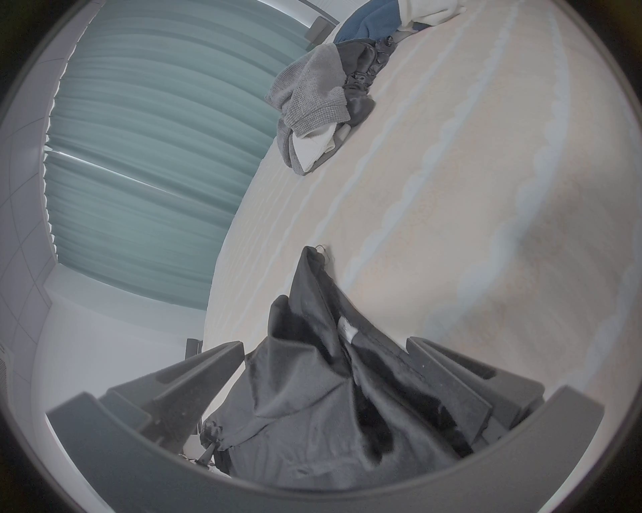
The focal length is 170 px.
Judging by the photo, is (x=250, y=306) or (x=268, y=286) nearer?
(x=268, y=286)

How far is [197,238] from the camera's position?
153.0 centimetres

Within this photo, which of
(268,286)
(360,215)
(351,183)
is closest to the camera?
(360,215)

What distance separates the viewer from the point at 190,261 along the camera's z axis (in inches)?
65.62

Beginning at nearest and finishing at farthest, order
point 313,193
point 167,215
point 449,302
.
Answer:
point 449,302, point 313,193, point 167,215

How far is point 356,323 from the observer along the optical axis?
0.404ft

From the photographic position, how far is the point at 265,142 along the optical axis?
1.204 metres

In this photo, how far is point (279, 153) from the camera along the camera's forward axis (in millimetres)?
596

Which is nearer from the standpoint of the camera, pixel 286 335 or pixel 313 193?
pixel 286 335

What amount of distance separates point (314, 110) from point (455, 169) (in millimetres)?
181

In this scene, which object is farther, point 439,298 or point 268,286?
point 268,286

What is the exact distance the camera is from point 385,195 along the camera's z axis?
0.452 ft

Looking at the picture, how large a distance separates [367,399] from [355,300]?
7.2 centimetres

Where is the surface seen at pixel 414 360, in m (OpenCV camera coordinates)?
(0.052, 0.057, 0.080)

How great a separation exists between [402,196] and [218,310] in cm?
78.6

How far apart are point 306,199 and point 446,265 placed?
216 millimetres

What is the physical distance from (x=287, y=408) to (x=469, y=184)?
0.694 ft

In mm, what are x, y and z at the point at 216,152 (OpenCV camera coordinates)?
(-827, -828, 1125)

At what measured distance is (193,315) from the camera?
2.043m

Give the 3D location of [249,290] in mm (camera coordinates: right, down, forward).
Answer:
(-154, 73, 357)

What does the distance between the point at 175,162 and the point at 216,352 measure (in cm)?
169.2

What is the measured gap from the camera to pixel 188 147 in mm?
1007

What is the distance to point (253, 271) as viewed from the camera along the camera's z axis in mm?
371
